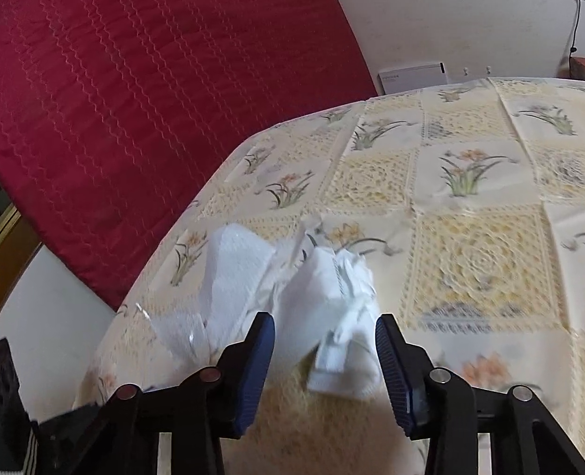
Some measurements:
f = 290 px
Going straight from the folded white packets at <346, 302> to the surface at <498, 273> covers 9.7 cm.
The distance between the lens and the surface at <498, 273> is 14.2 cm.
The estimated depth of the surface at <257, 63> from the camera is 81.6 cm.
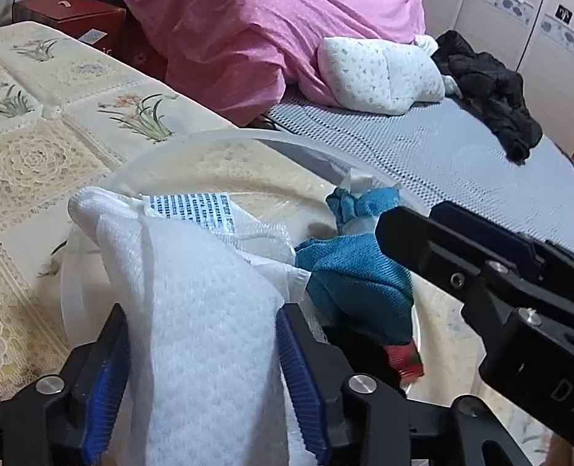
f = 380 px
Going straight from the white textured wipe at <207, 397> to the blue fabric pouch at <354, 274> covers 9.2 cm.
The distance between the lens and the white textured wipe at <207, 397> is 9.2 cm.
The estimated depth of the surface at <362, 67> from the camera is 105.3 cm.
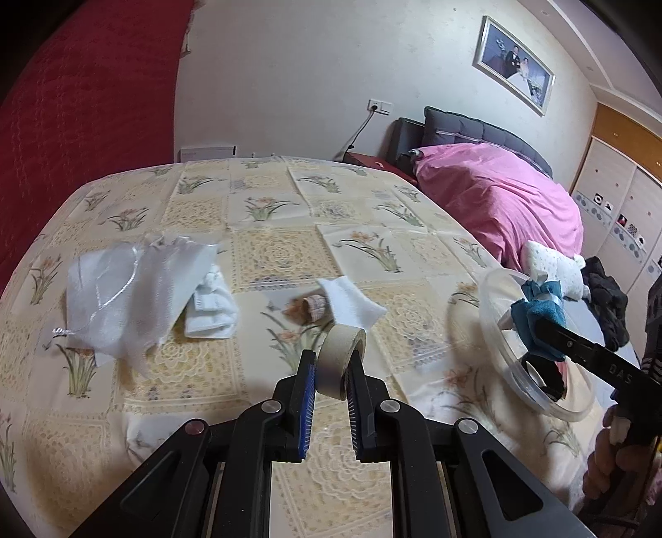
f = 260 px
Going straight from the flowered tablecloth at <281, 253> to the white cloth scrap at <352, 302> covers 9.3 cm.
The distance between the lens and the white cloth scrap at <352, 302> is 22.0 cm.
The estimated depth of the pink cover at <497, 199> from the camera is 89.5 cm.
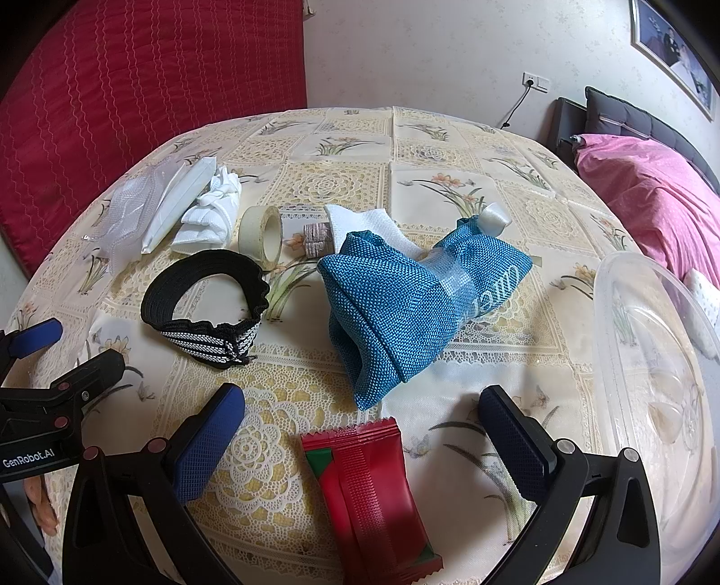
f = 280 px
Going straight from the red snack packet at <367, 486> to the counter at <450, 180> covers 24.4 cm.
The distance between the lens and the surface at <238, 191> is 19.4 cm.
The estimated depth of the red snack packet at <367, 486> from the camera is 8.0 cm.
